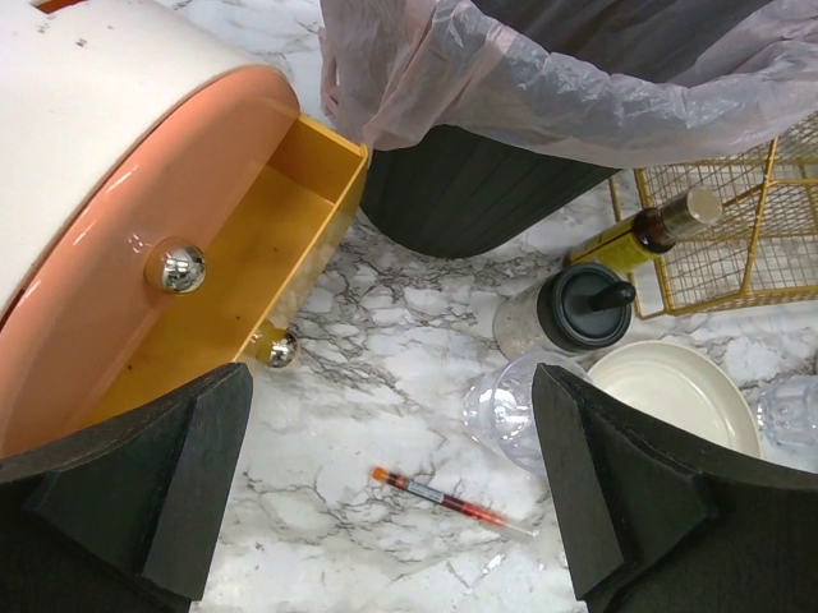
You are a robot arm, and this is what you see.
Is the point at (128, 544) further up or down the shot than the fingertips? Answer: The point at (128, 544) is further down in the shot.
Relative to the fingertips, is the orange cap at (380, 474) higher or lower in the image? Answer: In the image, the orange cap at (380, 474) appears lower than the fingertips.
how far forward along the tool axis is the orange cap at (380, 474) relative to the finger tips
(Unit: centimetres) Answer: That'd be 7.4 centimetres.
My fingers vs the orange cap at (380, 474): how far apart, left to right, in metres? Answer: For the orange cap at (380, 474): 0.019 metres to the left.
